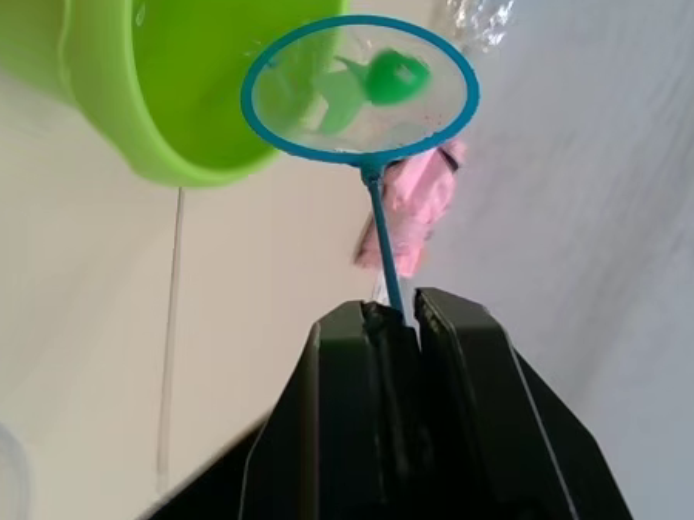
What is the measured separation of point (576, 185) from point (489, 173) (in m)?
0.10

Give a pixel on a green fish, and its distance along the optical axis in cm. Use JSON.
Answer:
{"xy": [394, 77], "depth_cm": 21.8}

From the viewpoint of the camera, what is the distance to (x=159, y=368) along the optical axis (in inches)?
14.95

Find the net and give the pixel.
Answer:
(360,90)

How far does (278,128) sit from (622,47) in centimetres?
53.1

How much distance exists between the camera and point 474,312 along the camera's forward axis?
0.254 ft

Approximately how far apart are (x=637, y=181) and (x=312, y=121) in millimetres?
539

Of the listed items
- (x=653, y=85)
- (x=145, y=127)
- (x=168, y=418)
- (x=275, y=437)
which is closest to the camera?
(x=275, y=437)

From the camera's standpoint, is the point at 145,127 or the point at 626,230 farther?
the point at 626,230

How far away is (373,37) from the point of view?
0.718 ft

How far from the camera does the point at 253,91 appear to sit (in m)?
0.21

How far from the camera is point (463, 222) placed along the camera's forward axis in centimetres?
74.0

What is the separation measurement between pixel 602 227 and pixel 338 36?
1.779 feet

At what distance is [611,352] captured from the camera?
70.5cm

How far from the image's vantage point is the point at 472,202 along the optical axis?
28.69 inches

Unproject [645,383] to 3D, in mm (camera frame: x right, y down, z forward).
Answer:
(348, 144, 694)

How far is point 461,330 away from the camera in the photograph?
7.1 cm

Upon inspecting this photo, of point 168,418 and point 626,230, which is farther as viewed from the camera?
point 626,230

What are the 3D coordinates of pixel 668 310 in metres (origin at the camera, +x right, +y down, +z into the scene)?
(0.357, 0.057, 0.664)
